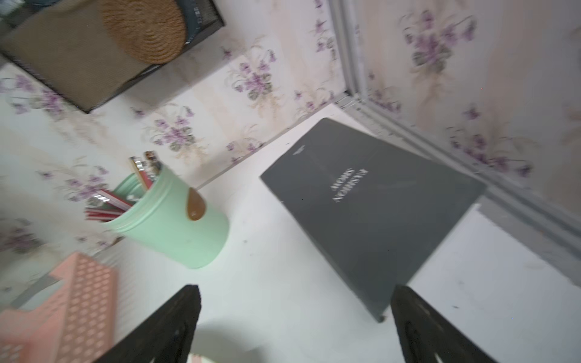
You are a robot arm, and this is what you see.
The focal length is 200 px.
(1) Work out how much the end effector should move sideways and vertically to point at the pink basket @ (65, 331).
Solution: Left by 325 mm / down by 222 mm
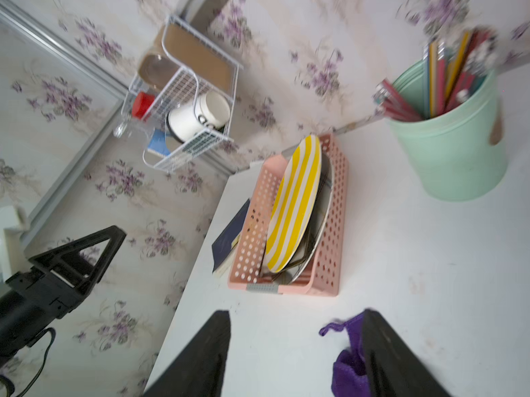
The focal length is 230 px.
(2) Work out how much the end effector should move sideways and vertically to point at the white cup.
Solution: Left by 161 mm / up by 29 mm
